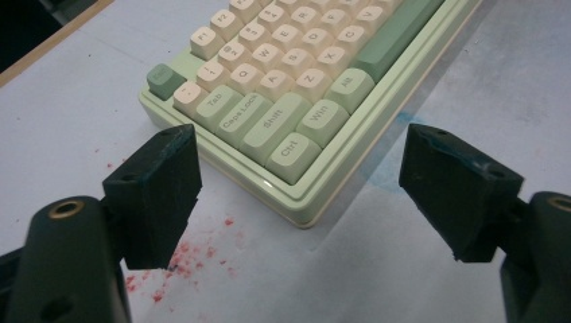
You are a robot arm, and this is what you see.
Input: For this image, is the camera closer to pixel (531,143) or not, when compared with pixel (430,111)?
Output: yes
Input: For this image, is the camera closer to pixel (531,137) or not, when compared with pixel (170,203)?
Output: no
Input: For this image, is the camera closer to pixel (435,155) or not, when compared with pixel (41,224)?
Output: no
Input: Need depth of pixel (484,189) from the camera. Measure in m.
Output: 0.072
